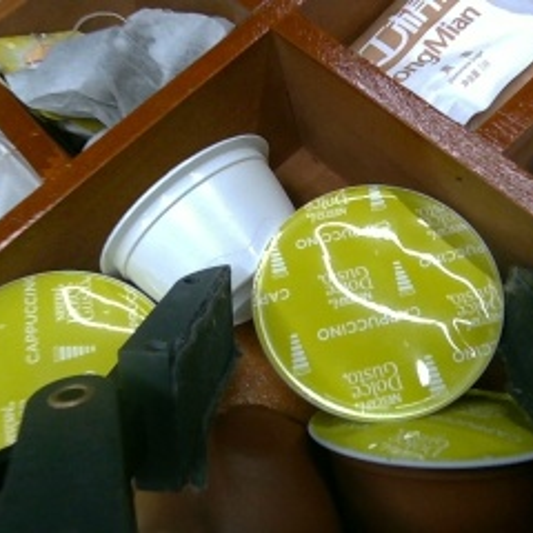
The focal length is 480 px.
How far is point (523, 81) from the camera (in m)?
0.117
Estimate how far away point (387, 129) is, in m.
0.108
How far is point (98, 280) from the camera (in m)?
0.116
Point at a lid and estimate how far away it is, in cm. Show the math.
Position in the image: (380, 289)
Endpoints: (254, 302), (503, 302)
Size in pixels = 503 - 254 = 249 px
True size ≈ 4.4 cm
Distance from the camera = focal length * true size / size in pixels = 480 * 4.4 / 249 = 8.5 cm
